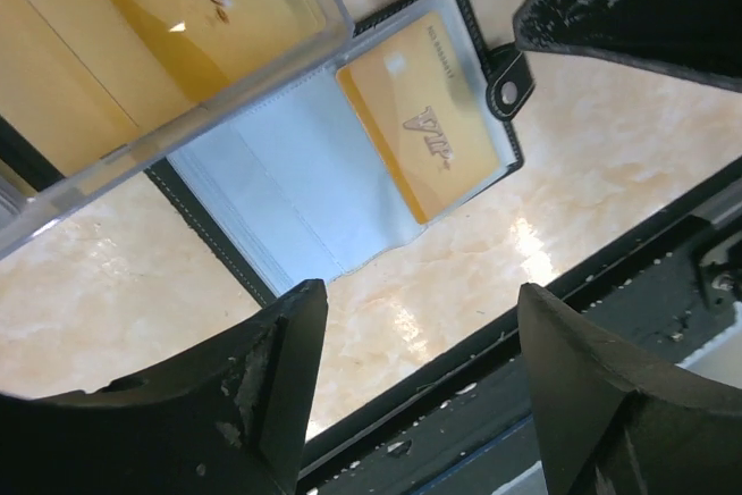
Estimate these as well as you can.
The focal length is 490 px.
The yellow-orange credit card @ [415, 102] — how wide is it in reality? Looks like 5.4 cm.
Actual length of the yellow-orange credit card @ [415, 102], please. I make the yellow-orange credit card @ [415, 102] about 8.5 cm.
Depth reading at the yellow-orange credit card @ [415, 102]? The depth is 22.3 cm.
